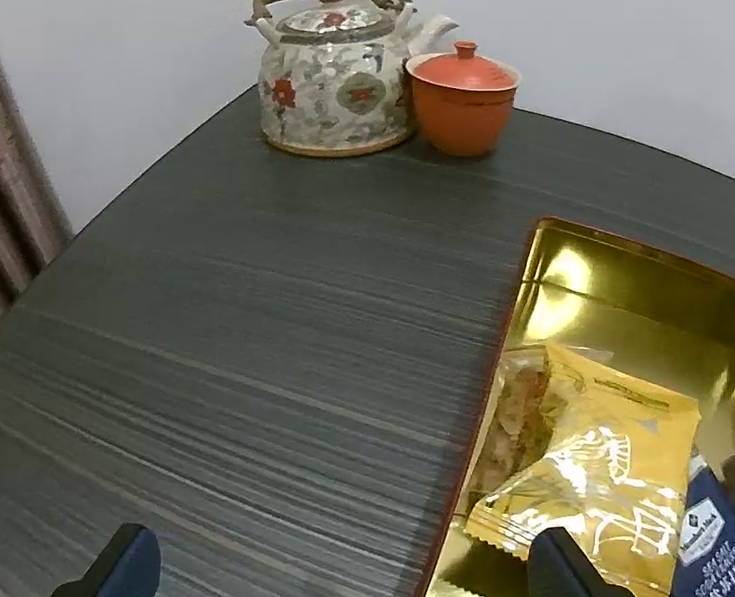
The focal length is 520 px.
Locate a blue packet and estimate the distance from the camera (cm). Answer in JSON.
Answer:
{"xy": [718, 558], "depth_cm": 13.5}

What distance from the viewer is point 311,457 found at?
21.5 cm

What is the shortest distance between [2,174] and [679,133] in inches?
37.47

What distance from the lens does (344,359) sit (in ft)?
0.834

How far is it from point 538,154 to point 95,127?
0.624 m

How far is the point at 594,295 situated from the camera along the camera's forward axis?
28.0 cm

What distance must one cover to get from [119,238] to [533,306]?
276 mm

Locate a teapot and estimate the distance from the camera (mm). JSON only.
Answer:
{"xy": [332, 71], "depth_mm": 354}

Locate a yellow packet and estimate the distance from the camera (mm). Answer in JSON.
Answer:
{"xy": [592, 483], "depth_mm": 147}

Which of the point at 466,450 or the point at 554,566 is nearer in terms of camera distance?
the point at 554,566

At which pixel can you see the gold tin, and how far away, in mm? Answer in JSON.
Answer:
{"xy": [634, 290], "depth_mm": 265}

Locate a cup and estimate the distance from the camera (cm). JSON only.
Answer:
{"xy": [462, 101], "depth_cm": 35.2}

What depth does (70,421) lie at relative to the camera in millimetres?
227

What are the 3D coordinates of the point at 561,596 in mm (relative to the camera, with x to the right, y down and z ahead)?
(39, 56, 83)

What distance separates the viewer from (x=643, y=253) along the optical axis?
0.248 m

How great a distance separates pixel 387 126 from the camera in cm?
39.3

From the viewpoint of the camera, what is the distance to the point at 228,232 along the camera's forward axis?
33.2 cm

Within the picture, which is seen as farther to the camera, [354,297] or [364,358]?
[354,297]

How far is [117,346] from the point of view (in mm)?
262

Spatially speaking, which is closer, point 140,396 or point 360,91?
point 140,396

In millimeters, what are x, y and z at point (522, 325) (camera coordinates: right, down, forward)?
(83, 13, 267)

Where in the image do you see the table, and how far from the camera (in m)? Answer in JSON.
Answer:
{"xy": [214, 365], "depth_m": 0.252}

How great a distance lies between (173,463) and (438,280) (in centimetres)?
17.4
